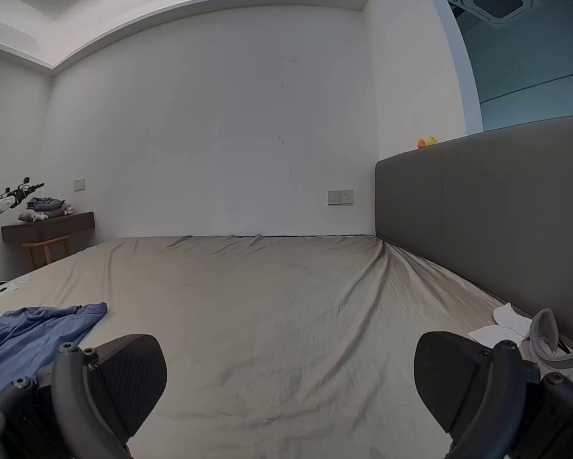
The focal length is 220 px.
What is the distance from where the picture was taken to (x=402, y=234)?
107.7 centimetres

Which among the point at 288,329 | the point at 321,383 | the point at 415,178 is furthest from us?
the point at 415,178

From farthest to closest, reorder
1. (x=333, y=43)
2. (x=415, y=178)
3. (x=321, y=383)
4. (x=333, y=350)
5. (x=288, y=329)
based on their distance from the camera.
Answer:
(x=333, y=43) → (x=415, y=178) → (x=288, y=329) → (x=333, y=350) → (x=321, y=383)

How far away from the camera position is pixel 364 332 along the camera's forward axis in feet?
1.449

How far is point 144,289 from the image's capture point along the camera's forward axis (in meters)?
0.655

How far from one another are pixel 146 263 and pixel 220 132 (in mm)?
963

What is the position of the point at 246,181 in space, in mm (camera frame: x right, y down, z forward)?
(-267, -316, 1447)

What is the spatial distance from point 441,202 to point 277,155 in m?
1.028

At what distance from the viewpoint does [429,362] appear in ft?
0.229

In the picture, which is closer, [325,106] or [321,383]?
[321,383]

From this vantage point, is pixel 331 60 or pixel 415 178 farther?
pixel 331 60

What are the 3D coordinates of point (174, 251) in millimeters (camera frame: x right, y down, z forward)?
(-614, 119, 1130)

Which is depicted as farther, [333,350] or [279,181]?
[279,181]

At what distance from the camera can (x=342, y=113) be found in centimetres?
137.4

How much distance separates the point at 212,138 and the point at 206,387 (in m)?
1.449

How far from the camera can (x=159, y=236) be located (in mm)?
1477

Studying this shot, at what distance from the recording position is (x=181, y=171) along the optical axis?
55.97 inches

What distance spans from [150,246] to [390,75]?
72.86 inches

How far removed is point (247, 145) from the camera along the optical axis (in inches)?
55.34

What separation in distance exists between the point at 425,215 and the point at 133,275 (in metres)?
1.265

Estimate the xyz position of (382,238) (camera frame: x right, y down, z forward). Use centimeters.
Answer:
(60.9, 6.0, 133.4)

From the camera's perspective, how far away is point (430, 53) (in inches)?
26.83

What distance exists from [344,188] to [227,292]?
1086 millimetres
